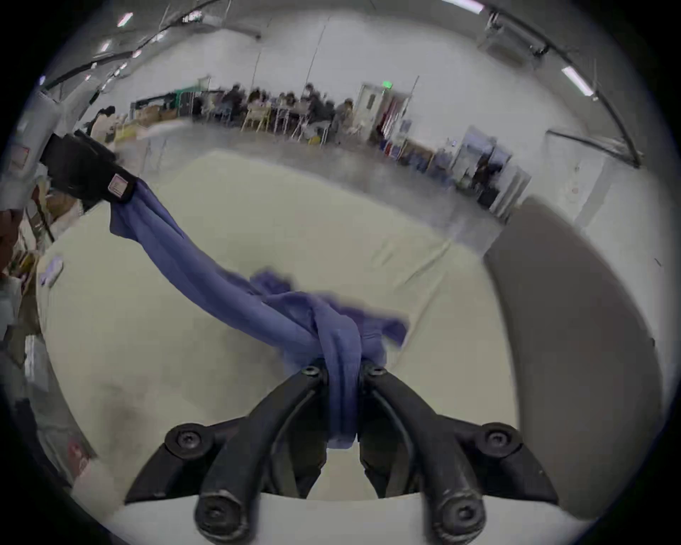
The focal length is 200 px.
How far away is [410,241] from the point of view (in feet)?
2.55

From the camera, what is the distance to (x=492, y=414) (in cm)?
34.7

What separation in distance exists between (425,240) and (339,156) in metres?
3.11

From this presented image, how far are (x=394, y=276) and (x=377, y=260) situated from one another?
0.08m

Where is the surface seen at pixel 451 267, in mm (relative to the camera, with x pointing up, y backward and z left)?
(21, -739, -449)

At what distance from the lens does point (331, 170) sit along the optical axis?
2.55 m

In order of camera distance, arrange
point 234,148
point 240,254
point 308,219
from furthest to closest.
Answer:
1. point 234,148
2. point 308,219
3. point 240,254

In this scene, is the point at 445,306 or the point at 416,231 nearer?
the point at 445,306

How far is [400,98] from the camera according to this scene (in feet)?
14.08

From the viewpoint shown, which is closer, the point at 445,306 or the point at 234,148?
the point at 445,306

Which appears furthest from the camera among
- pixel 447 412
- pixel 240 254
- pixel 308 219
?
pixel 308 219

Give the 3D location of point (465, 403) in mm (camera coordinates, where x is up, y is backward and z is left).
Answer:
(-320, -364, -306)

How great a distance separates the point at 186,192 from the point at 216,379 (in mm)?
749

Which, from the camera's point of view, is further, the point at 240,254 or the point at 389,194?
the point at 389,194

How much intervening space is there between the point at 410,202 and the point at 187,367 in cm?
283.5

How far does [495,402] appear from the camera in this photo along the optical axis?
0.37 m

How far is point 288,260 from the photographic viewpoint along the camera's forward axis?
1.749ft

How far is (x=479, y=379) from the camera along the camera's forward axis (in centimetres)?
41.7

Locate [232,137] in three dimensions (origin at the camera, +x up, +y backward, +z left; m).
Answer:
(2.526, -2.863, 2.027)

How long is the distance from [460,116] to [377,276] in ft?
21.38

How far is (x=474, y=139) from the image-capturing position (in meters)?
4.19

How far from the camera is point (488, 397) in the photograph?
38.2 centimetres

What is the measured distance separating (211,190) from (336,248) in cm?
58.5
